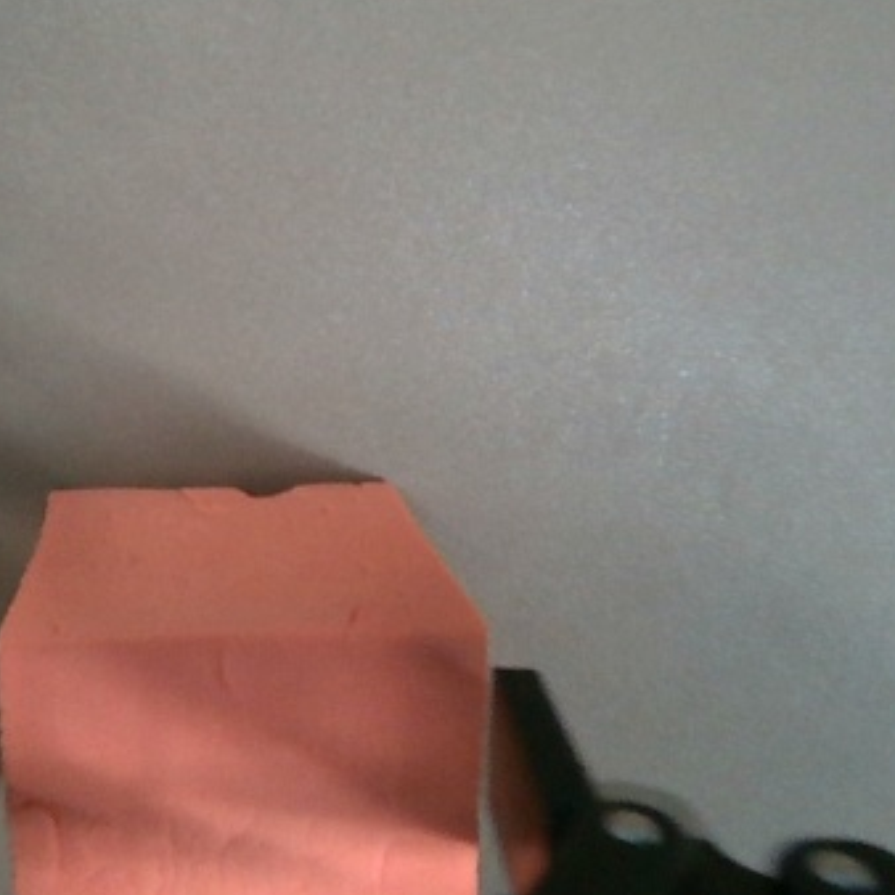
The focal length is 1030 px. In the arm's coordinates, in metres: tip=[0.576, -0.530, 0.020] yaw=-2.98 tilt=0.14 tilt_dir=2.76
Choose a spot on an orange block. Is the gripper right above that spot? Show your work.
Orange block: pixel (239, 724)
Where the gripper would land: (240, 740)
Error right in the picture: about -0.001 m
Error up in the picture: about 0.024 m
Picture right, in the arm's axes = (cos(yaw), sin(yaw)) = (cos(-2.98), sin(-2.98)) = (-0.987, -0.161)
Picture up, in the arm's axes = (-sin(yaw), cos(yaw)) = (0.161, -0.987)
Move = error right * picture right + error up * picture up = -0.001 * (-0.987, -0.161) + 0.024 * (0.161, -0.987) = (0.005, -0.024) m
Goal = tip + move = (0.576, -0.530) + (0.005, -0.024) = (0.581, -0.554) m
Length of the move = sqrt(0.005^2 + (-0.024)^2) = 0.025 m
Lined up (within 0.02 m)? 0.025 >= 0.02, so no
